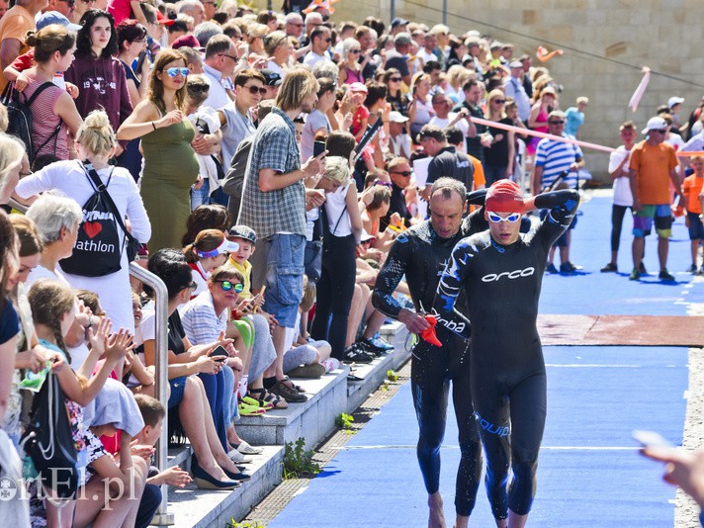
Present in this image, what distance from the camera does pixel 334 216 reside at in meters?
20.8

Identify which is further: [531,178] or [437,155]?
[531,178]

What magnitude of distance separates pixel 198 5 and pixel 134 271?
50.9ft

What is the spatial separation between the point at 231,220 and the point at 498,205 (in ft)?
13.6

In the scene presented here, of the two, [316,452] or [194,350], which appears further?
[316,452]

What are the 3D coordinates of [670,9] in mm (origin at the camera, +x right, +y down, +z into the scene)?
(7930, -6332, 65227)

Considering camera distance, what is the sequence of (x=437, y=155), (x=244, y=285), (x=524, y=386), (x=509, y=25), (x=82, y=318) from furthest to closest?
(x=509, y=25), (x=437, y=155), (x=244, y=285), (x=524, y=386), (x=82, y=318)

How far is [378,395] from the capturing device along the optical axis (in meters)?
22.9

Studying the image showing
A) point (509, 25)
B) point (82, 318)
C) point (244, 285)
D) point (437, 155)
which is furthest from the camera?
point (509, 25)

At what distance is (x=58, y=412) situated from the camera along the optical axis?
10487 millimetres

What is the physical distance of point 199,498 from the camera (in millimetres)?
14527

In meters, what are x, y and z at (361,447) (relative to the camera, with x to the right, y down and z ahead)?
(0.07, 1.34, 19.16)

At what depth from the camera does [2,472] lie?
9.13m

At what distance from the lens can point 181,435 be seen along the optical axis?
49.4ft

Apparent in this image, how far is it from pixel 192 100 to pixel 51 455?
329 inches

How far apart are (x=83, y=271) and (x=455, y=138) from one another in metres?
14.3

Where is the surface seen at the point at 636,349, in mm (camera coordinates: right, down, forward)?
(2887, 869, 26639)

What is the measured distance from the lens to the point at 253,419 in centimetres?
1736

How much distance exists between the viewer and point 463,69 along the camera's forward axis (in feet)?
130

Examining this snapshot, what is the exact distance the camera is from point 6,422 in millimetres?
9838

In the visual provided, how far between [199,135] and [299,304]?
1405 mm

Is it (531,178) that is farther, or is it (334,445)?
(531,178)

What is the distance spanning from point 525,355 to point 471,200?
1750 mm
